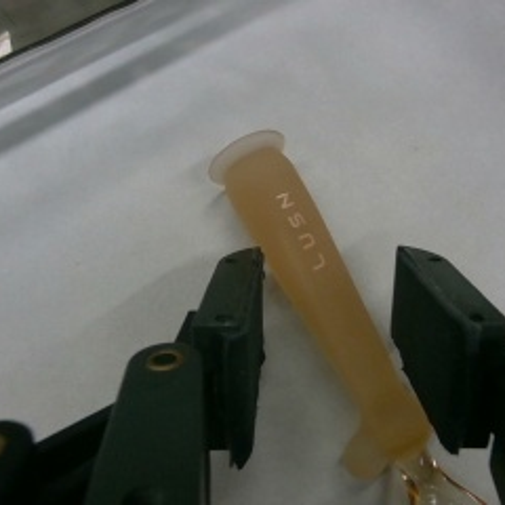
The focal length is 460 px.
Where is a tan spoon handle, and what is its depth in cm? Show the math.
Location: (316, 285)
Endpoints: (242, 138), (395, 459)
Apparent size = √((395 - 242)² + (459 - 138)²) = 356 px
True size ≈ 8.8 cm
Distance = focal length × true size / apparent size = 460 × 8.8 / 356 = 11.4 cm
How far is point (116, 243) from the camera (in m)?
0.115
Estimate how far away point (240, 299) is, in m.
0.077
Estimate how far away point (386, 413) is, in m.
0.092
